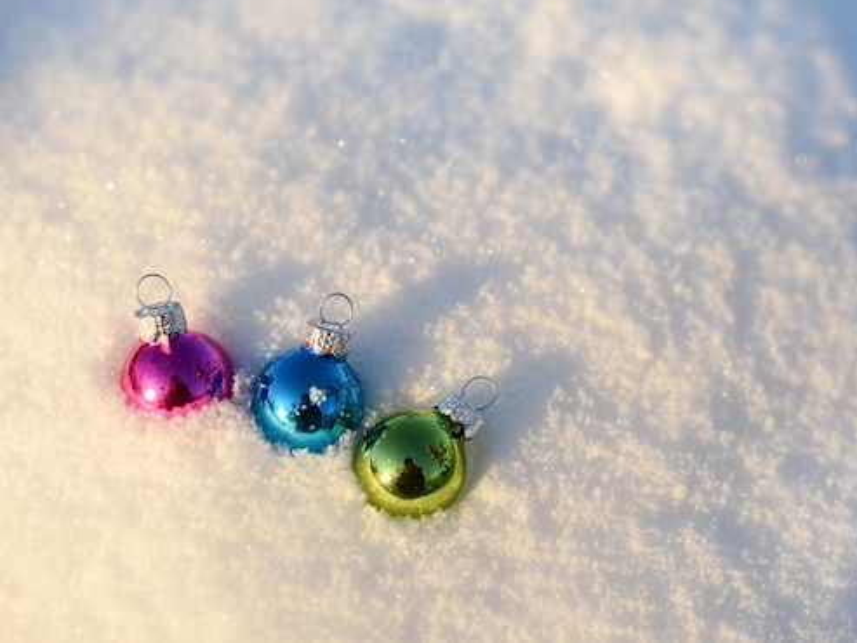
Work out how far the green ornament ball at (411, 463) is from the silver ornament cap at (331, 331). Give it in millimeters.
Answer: Roughly 38 mm.
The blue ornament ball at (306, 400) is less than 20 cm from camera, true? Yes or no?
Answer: No.
